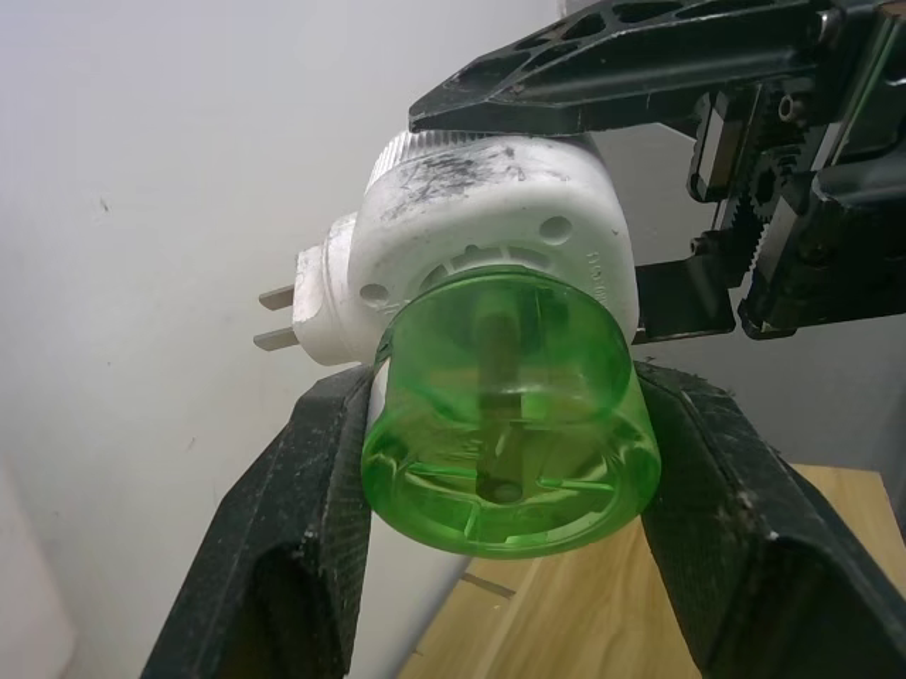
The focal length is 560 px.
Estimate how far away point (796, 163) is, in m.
0.098
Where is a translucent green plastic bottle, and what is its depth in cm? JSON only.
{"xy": [511, 449], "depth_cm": 7.1}
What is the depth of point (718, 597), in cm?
6.4
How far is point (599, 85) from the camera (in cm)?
8.7
